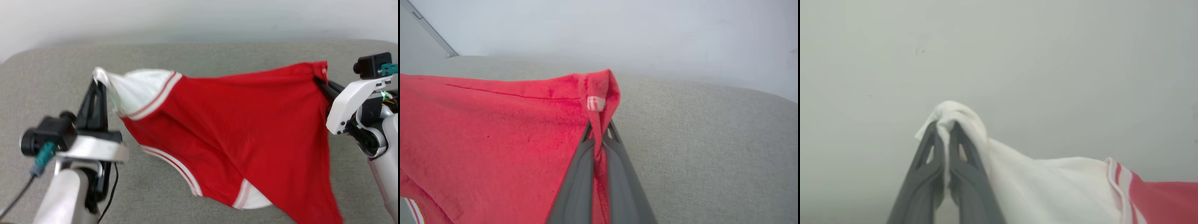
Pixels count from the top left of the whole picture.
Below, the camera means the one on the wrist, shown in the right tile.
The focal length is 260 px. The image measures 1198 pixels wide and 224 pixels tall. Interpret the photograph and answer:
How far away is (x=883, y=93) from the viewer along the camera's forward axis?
52.6cm

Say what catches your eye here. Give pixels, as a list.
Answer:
- white sleeve (960, 118)

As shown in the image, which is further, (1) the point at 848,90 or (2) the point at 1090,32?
(2) the point at 1090,32

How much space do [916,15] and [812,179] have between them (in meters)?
0.440

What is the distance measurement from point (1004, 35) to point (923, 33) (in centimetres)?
17.0

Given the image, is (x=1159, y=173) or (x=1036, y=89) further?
(x=1159, y=173)

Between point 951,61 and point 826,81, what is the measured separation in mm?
263

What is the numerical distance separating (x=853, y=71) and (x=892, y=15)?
0.460ft

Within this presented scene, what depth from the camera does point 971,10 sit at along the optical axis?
0.528 metres

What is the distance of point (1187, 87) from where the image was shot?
2.386ft

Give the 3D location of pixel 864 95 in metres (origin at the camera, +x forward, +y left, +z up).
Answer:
(0.517, 0.283, 0.036)

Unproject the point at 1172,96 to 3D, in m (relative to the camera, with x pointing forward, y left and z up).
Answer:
(0.723, -0.437, 0.040)

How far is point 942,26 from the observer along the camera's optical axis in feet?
1.709

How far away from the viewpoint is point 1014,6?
550mm

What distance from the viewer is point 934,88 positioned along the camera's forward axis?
0.552 metres

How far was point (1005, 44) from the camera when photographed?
56.7 centimetres

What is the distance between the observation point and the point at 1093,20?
0.607 meters

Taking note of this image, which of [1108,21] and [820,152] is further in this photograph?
[1108,21]
